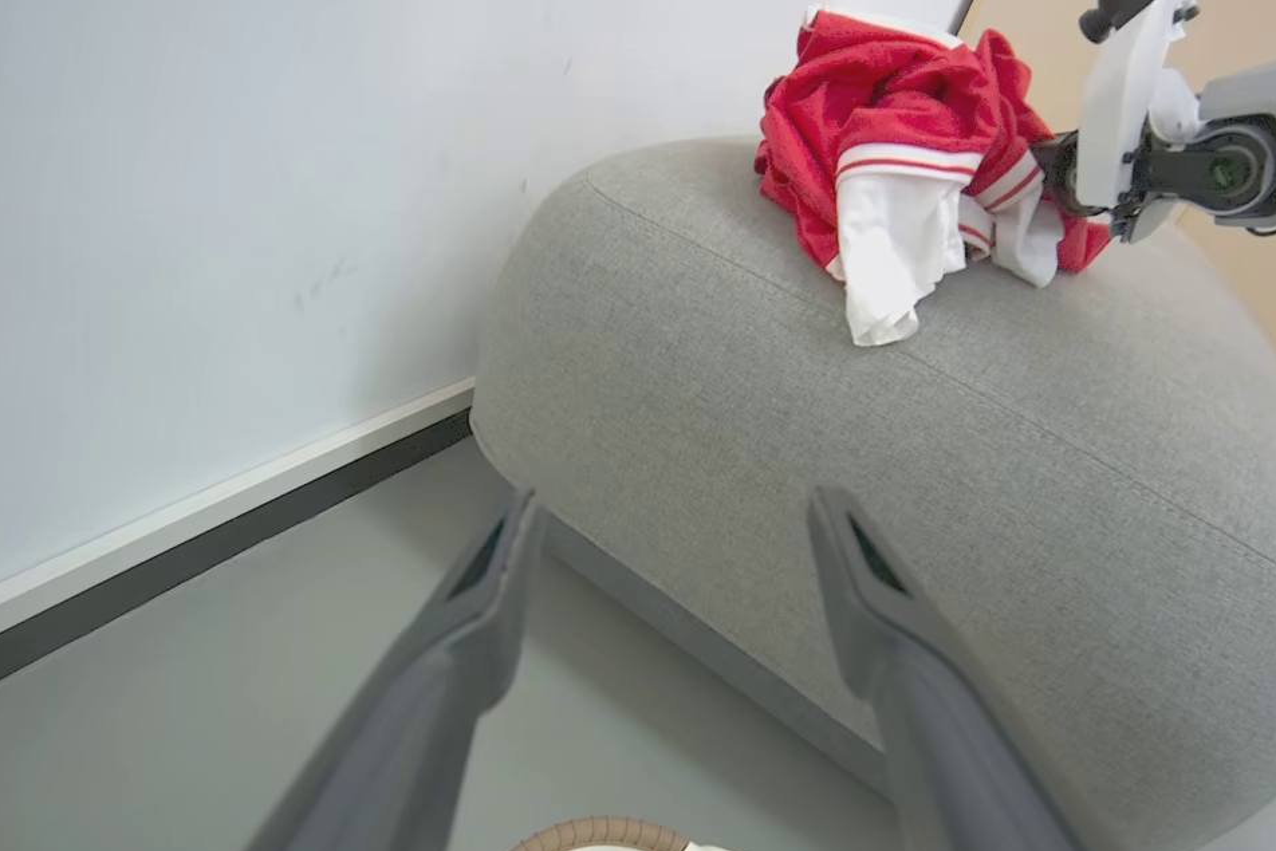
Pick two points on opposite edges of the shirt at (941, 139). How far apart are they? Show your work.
Physical size ≈ 14.5 cm
Opposite edges: (787, 212), (1025, 101)
Size in the image = √((1025 − 787)² + (212 − 101)²) = 263 px
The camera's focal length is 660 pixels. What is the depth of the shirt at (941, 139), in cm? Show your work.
Depth = focal length × physical size ÷ size in the image = 660 × 14.5 ÷ 263 = 36.4 cm
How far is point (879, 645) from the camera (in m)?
0.077
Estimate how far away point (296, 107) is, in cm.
36.6
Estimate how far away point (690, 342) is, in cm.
37.6
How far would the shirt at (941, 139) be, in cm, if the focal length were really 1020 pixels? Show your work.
Depth = focal length × physical size ÷ size in the image = 1020 × 14.5 ÷ 263 = 56.2 cm
